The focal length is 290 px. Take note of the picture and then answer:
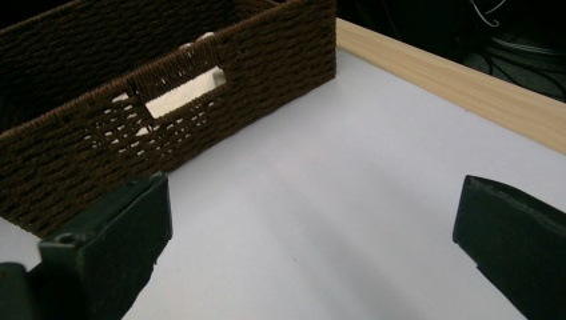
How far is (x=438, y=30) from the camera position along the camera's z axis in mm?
1203

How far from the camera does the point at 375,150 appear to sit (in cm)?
30.2

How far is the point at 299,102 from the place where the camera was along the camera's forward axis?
0.370 meters

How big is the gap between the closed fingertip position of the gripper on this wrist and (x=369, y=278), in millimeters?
155

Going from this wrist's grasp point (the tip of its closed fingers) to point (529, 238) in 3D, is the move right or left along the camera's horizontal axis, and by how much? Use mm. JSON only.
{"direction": "right", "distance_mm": 46}

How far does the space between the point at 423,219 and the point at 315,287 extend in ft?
0.358

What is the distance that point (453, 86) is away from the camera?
14.67 inches

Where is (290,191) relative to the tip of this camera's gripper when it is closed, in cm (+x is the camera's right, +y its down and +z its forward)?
(-0.1, 2.5, 17.6)

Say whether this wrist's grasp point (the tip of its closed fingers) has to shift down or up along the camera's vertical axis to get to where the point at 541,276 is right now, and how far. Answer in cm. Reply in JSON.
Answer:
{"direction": "down", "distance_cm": 1.9}

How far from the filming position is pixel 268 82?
32.9cm

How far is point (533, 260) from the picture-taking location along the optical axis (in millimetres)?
64

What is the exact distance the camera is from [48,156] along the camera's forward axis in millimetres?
240

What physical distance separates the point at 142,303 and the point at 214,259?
6.8cm

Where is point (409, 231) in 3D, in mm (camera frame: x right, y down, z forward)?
(107, 60, 244)

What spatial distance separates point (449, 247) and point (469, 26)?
4.621 feet

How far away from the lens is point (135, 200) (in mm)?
68

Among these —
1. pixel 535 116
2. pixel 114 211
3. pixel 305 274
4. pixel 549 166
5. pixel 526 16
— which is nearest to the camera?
pixel 114 211

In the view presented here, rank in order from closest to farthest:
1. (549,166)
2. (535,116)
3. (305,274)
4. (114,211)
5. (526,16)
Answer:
(114,211), (305,274), (549,166), (535,116), (526,16)

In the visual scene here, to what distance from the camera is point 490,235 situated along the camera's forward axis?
0.073 metres

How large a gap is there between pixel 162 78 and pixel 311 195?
0.570 ft

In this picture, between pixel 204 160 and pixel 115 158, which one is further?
pixel 204 160

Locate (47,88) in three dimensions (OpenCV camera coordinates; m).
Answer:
(-0.346, -0.105, 0.423)

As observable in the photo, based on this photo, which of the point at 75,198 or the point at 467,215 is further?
the point at 75,198

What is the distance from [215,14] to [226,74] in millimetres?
280

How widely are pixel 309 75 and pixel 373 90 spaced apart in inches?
3.22

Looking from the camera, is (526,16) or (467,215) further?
(526,16)

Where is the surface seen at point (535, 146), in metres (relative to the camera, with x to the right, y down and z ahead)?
(0.240, -0.013, 0.272)
